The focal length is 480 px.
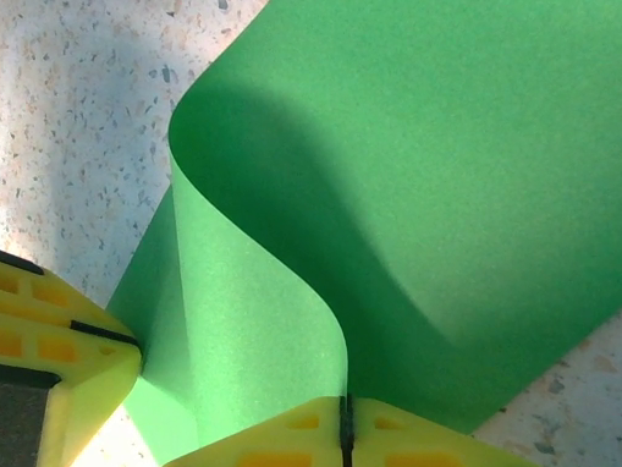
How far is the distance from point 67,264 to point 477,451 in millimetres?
156

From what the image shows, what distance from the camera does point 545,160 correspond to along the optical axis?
78 millimetres

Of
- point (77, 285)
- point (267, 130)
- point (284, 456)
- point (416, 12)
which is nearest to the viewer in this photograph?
point (284, 456)

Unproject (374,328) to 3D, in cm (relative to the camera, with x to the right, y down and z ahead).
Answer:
(1.3, 2.0, 9.9)

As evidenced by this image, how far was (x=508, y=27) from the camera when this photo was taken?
80 mm

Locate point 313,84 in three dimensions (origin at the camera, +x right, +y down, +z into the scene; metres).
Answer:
(0.001, -0.032, 0.104)

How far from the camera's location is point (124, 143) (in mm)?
151

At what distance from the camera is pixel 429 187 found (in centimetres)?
9.0

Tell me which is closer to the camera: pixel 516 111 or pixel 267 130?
pixel 516 111

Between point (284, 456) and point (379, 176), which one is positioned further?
point (379, 176)

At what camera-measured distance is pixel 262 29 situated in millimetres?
113

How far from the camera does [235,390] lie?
4.57 inches

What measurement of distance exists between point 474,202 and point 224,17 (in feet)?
0.26

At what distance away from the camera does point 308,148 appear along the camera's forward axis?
106mm

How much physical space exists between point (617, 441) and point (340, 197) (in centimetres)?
6.7

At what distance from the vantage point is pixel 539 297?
8.0cm

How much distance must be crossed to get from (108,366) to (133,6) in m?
0.10

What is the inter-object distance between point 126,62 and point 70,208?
0.06 meters

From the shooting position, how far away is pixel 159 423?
0.15 metres

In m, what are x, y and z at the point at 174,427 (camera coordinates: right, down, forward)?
(-0.040, 0.057, 0.142)

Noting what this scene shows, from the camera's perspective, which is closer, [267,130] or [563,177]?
[563,177]

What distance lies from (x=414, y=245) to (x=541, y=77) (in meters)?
0.04

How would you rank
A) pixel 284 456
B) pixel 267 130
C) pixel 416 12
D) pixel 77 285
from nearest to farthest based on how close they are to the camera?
pixel 284 456
pixel 416 12
pixel 267 130
pixel 77 285
